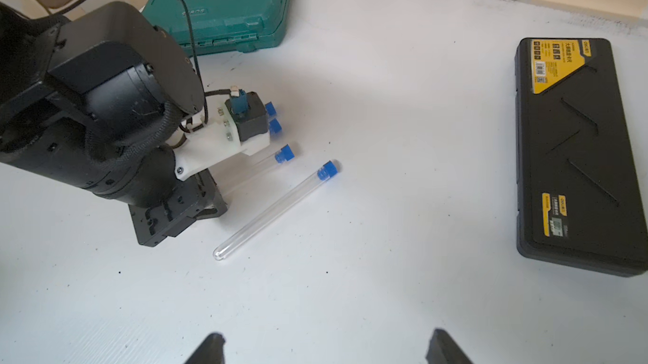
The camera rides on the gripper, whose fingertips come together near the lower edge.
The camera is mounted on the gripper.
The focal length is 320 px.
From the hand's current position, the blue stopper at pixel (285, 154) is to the left.
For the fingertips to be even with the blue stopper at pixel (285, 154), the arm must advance 29.9 cm.
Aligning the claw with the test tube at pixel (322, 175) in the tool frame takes 0.2 cm right and 8.0 cm down.
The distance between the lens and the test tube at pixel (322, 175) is 36.6 cm.
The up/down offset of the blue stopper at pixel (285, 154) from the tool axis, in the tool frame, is 7.1 cm down.
